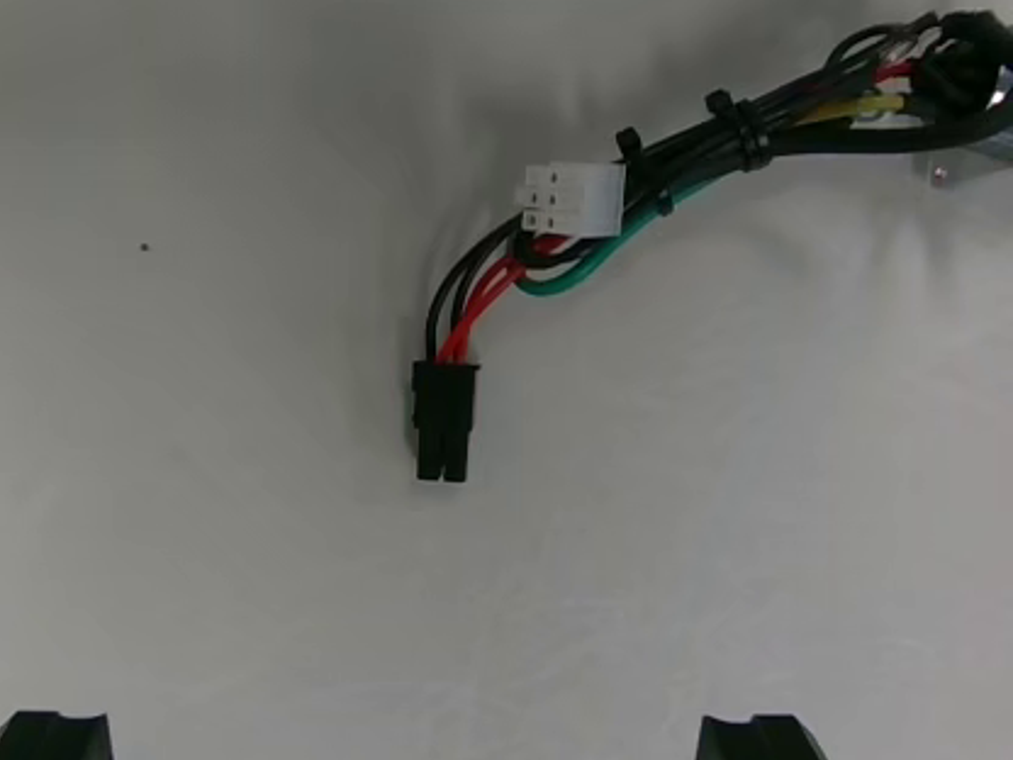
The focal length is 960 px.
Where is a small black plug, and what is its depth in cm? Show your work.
Position in the image: (441, 405)
Opposite edges: (444, 364), (444, 478)
Span in pixels = 478 - 364 = 114 px
Physical span ~ 2.5 cm
Depth = focal length * physical span / span in pixels = 960 * 2.5 / 114 = 21.1 cm
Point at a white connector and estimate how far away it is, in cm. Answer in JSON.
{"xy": [549, 198], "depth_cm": 18.1}
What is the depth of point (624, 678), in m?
0.21
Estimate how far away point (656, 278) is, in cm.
21.9
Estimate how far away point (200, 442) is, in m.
0.21
